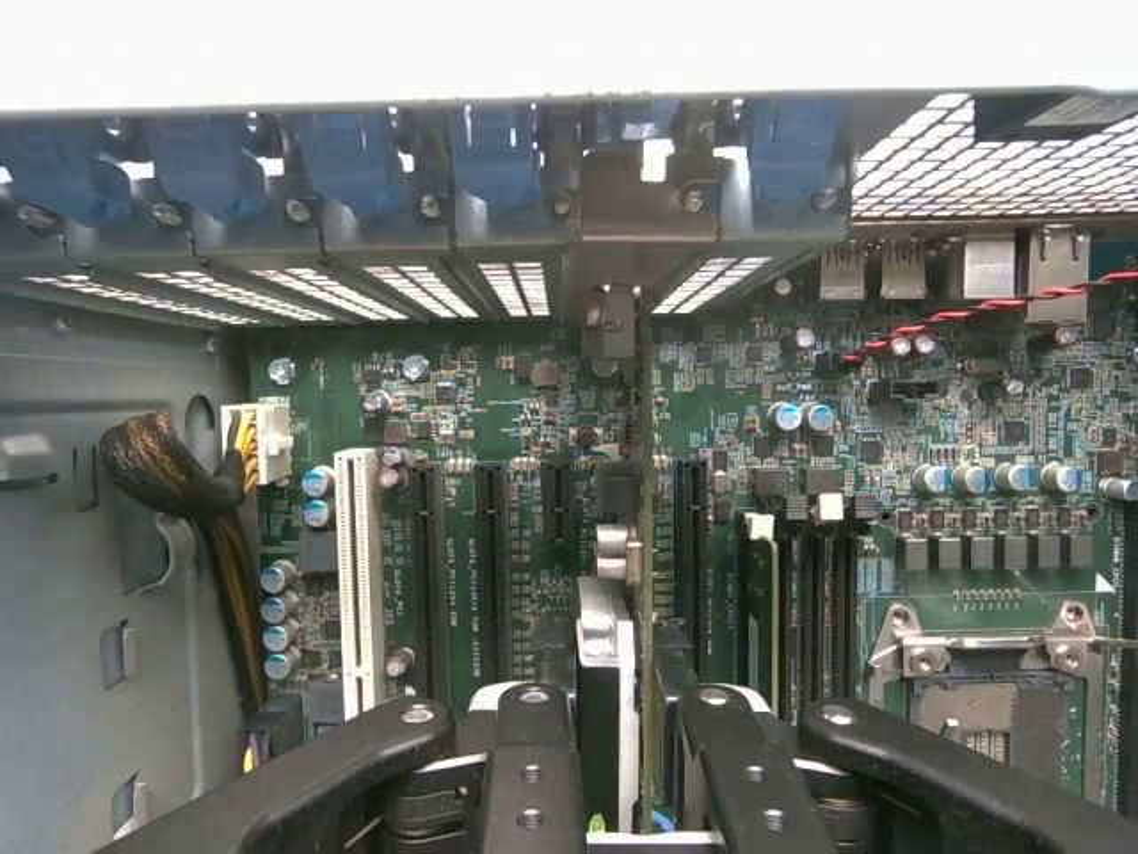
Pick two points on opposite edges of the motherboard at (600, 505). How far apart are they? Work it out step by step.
Actual size: about 26.6 cm
Edge pixels: (288, 481), (1123, 547)
Apparent size = sqrt((1123 - 288)^2 + (547 - 481)^2) = 838 px
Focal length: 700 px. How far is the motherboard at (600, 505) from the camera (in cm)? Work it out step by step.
Distance from the camera = focal length * actual size / apparent size = 700 * 26.6 / 838 = 22.2 cm
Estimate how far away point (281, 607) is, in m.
0.21
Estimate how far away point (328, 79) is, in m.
0.07
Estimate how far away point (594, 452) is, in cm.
21.9
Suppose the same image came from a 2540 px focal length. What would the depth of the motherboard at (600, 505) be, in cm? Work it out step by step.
Distance from the camera = focal length * actual size / apparent size = 2540 * 26.6 / 838 = 80.6 cm
